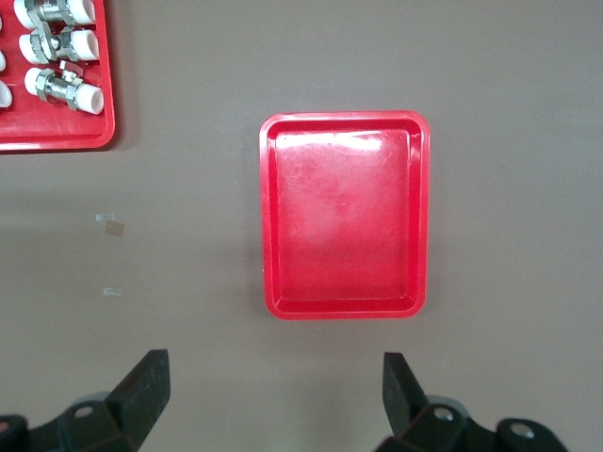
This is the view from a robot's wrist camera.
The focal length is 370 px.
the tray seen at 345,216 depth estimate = 0.61 metres
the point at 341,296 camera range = 0.63 metres
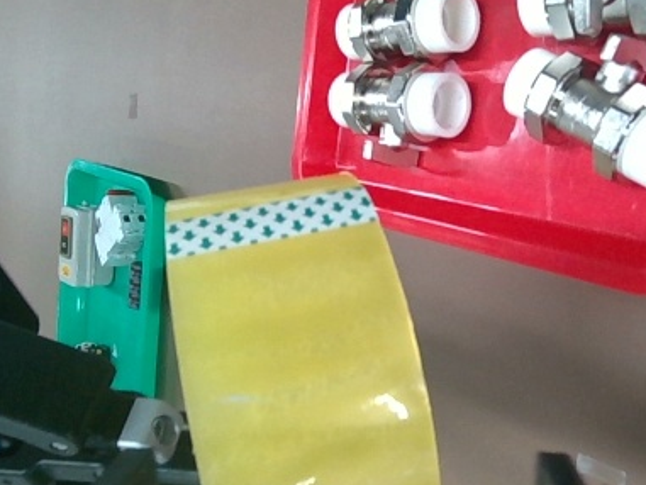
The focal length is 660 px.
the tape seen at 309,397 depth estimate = 0.14 metres
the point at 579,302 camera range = 0.37 metres
